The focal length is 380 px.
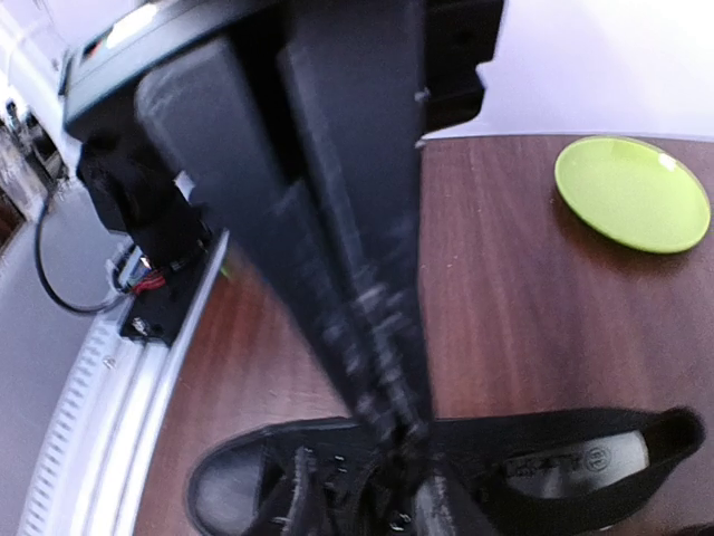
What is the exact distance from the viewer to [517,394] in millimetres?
203

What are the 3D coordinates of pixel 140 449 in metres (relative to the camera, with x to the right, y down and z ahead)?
(-0.164, 0.135, 0.223)

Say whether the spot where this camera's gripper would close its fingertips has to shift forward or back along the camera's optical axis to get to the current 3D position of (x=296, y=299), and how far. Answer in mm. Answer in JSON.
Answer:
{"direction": "back", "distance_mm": 34}

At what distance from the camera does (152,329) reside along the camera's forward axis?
0.929 ft

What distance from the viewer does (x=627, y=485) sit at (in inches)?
4.22

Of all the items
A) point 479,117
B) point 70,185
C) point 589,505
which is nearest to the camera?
point 589,505

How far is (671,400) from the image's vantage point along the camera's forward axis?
0.557ft

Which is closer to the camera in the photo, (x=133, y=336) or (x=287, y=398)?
(x=287, y=398)

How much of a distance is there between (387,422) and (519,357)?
0.181 metres

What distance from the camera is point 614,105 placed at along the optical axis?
366mm

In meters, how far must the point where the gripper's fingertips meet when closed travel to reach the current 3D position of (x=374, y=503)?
0.066

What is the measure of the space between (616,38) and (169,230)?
1.666 ft

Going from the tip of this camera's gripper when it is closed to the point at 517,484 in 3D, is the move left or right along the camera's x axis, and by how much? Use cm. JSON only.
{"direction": "right", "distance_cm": 7.5}

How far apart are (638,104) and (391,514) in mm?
502

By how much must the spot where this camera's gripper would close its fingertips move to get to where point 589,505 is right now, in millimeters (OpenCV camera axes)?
(88, 41, 18)

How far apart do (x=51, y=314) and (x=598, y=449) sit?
1.712 ft

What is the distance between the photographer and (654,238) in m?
0.237

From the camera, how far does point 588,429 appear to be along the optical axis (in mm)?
140

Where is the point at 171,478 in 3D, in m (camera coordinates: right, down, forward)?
(-0.130, 0.144, 0.206)

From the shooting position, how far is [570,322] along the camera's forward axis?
224mm

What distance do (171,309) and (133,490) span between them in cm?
15.3

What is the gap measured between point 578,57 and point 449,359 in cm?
36.9

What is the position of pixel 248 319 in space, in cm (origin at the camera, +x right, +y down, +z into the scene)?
(-8.9, 4.2, 28.3)

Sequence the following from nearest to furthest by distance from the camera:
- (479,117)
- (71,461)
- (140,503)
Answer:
(140,503)
(71,461)
(479,117)

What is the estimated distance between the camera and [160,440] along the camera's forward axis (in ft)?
0.745

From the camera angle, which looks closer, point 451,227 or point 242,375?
point 242,375

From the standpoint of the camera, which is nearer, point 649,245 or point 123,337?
point 649,245
